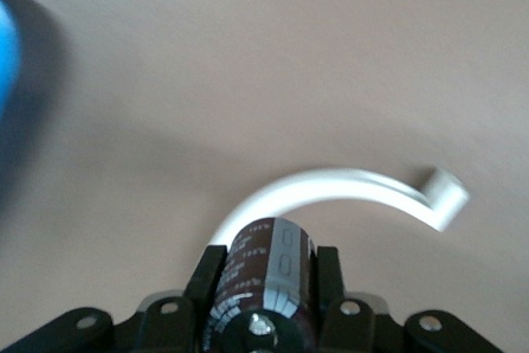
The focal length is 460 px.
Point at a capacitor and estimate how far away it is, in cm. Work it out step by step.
Pixel: (260, 333)
Endpoints: (217, 291), (315, 319)
Size in pixels = sqrt((315 - 217)^2 + (319 - 291)^2) = 102 px
Real size ≈ 2.8 cm
Distance from the camera = focal length * real size / size in pixels = 460 * 2.8 / 102 = 12.6 cm
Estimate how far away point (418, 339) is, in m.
0.105
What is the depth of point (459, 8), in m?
0.246
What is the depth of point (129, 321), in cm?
12.0
